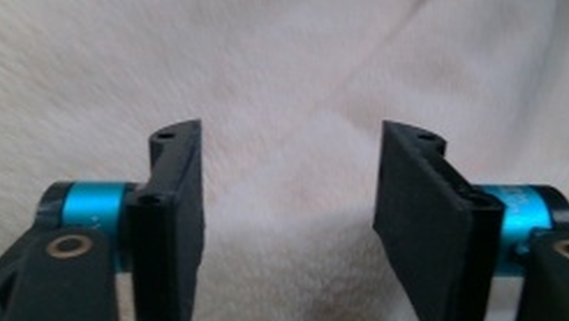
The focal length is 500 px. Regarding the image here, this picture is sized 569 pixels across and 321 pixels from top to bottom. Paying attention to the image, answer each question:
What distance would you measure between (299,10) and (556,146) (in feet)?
0.416

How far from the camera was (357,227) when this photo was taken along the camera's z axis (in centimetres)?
14.0

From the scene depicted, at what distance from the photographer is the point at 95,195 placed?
0.079 metres

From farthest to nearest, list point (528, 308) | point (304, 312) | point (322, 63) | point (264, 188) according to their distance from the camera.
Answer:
point (322, 63)
point (264, 188)
point (304, 312)
point (528, 308)

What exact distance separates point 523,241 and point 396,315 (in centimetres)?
6.0

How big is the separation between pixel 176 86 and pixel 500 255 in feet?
0.439

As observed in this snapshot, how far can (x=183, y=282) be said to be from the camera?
0.266 feet

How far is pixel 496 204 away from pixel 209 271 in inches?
2.94

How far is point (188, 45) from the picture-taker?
192 mm

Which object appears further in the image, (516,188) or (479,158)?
(479,158)

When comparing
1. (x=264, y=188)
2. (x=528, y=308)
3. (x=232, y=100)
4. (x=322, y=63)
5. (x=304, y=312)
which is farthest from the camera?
(x=322, y=63)

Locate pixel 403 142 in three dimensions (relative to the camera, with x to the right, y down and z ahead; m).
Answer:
(0.022, -0.004, 0.098)

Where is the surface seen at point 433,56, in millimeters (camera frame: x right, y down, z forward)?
(64, -45, 220)

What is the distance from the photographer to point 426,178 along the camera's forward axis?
0.087 metres

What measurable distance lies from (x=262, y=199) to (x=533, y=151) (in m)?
0.125

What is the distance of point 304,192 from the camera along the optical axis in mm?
168

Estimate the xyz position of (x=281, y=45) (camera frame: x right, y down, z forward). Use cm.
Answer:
(-0.2, -5.0, 21.5)

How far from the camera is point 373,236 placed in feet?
0.456

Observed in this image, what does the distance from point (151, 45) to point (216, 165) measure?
5.2 cm

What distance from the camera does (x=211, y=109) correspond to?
184mm

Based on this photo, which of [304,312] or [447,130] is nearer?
[304,312]

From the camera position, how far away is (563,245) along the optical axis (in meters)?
0.074

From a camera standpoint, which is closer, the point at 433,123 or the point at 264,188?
the point at 264,188
